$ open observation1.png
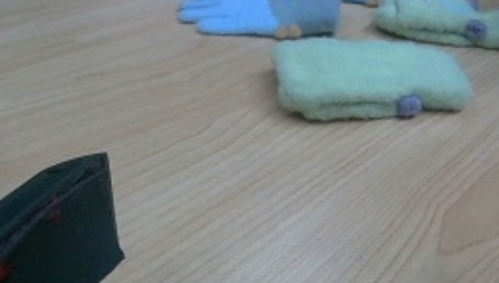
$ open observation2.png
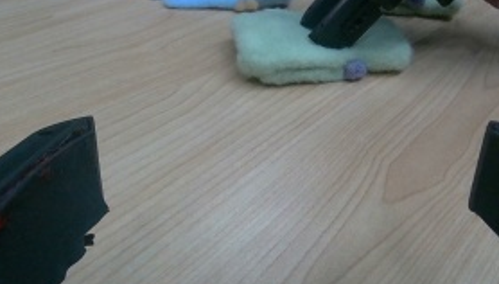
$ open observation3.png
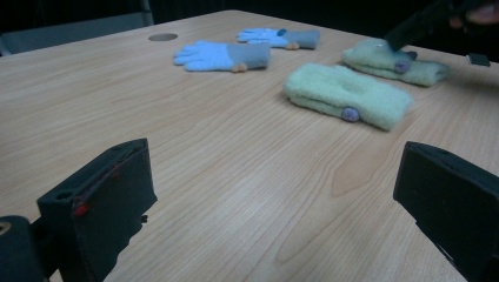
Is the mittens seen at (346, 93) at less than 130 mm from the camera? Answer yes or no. No.
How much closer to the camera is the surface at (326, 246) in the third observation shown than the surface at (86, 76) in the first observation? 140 mm.
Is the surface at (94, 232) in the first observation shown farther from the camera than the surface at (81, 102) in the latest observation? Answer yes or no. No.
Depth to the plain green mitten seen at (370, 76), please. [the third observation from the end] Around 236 mm.
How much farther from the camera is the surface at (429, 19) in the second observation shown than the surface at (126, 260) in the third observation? 192 mm.
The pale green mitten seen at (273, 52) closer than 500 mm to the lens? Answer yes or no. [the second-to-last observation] Yes.
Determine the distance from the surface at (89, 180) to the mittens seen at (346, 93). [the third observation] Around 220 mm.
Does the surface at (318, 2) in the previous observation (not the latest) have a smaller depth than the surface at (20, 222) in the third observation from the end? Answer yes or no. No.
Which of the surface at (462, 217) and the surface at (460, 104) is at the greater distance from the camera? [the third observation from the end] The surface at (460, 104).
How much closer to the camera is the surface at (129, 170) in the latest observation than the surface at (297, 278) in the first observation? 73 mm.
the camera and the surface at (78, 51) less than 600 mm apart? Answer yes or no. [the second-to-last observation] Yes.
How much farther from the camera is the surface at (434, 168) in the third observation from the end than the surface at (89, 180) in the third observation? 137 mm.
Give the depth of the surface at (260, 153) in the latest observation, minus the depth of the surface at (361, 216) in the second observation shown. 36 mm.
